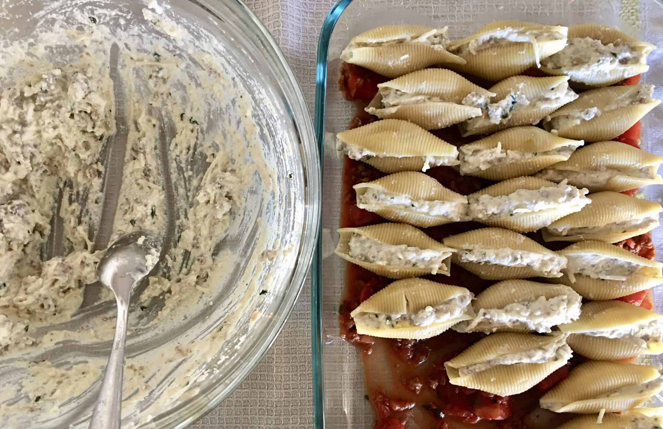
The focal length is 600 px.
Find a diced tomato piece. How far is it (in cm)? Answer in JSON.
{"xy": [359, 82], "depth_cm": 32.5}
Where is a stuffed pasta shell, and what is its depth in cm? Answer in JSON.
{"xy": [522, 307], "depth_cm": 30.6}
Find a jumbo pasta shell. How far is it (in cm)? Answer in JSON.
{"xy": [426, 99], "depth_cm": 31.8}
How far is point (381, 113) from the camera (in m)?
0.321
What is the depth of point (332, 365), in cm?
31.9
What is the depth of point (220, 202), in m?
0.318
